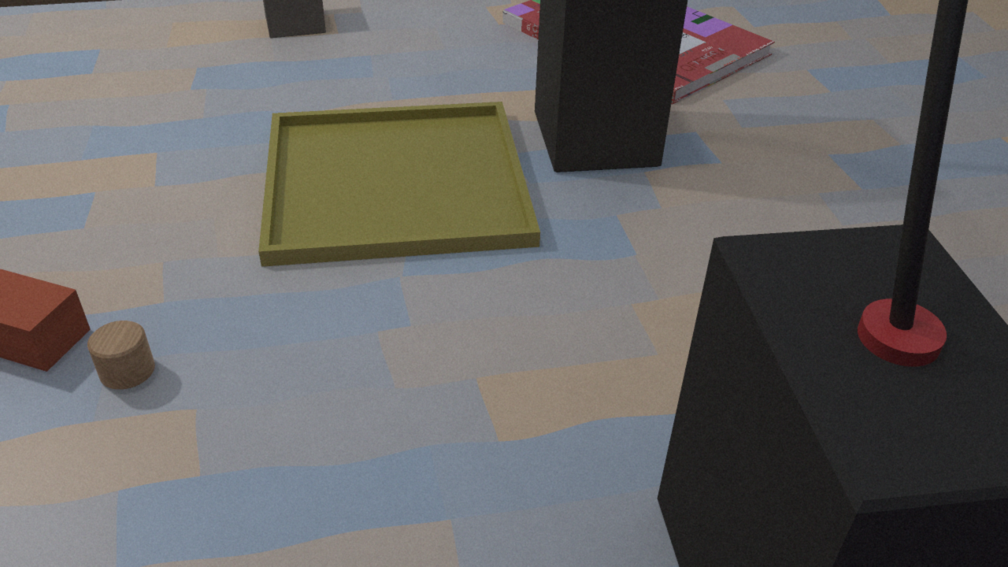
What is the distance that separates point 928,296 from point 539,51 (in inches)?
14.49

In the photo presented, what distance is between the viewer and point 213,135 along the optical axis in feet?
1.937

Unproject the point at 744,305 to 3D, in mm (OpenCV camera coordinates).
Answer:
(71, 6, 266)

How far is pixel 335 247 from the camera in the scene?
48.7cm

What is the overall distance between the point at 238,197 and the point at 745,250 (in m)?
0.350

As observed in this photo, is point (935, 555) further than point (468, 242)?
No

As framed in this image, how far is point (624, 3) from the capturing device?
1.632 feet

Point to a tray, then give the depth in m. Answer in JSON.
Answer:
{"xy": [393, 184], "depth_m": 0.546}

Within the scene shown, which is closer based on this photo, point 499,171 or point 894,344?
point 894,344

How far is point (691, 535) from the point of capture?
333 mm

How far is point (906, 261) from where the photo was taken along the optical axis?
23.7 cm

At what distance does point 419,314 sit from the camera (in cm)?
46.1

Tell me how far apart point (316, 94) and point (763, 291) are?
1.465 feet

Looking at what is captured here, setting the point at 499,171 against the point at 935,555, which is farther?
the point at 499,171

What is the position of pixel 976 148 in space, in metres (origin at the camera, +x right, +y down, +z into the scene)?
(0.314, -0.090, 0.600)

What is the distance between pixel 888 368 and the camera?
241 millimetres

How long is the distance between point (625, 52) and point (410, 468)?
272mm

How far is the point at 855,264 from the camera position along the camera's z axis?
0.905 feet
